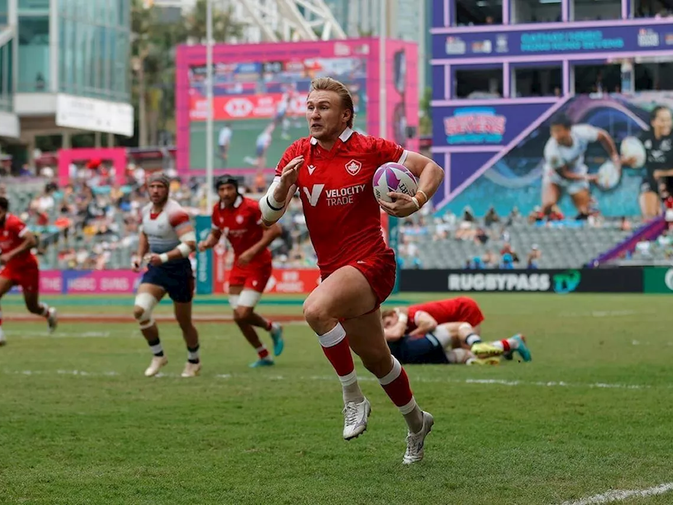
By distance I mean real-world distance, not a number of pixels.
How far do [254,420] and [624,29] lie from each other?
45850 mm

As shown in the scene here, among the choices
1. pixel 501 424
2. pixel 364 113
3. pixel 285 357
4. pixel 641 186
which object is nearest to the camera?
pixel 501 424

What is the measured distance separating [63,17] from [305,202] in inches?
2455

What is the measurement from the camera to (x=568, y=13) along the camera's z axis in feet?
176

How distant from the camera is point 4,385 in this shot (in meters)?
12.7

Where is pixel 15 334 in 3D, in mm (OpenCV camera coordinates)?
(-5582, 1421, 21777)

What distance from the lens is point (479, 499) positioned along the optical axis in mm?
6399

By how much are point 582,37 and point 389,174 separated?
157ft

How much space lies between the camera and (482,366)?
14298 millimetres

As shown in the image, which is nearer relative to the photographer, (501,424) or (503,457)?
(503,457)

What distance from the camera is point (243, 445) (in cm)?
848

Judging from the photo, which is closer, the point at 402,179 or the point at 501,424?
the point at 402,179

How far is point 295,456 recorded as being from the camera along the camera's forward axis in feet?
26.1

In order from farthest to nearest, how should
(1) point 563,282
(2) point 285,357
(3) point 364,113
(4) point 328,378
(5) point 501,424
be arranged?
(3) point 364,113, (1) point 563,282, (2) point 285,357, (4) point 328,378, (5) point 501,424

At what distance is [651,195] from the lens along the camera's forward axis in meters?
50.0

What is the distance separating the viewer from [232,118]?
6209cm

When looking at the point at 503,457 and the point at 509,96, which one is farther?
the point at 509,96

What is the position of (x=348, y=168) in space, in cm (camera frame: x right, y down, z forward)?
(7, -51, 763)

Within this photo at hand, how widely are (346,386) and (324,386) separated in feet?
15.5

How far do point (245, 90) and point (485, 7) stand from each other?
43.6 ft

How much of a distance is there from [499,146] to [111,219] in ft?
54.8

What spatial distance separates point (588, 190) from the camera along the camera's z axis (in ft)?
167

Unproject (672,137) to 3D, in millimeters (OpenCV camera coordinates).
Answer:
(13647, -4693, 50916)
